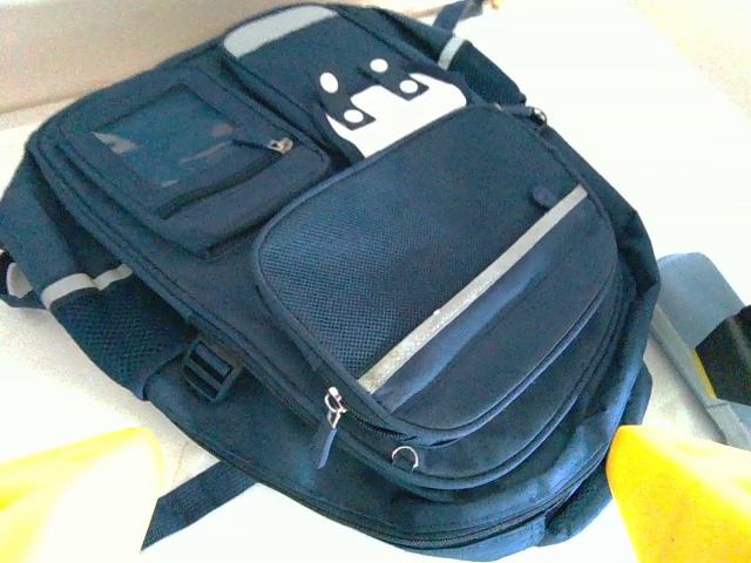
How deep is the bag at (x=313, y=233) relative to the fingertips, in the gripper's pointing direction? 17.0 centimeters
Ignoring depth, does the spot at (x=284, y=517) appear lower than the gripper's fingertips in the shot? yes
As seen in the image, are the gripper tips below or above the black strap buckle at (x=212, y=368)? below
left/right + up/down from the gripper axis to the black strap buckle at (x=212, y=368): left 9.3 centimeters, then down 8.2 centimeters
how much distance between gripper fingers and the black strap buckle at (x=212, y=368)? 18.6 centimeters
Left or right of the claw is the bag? left
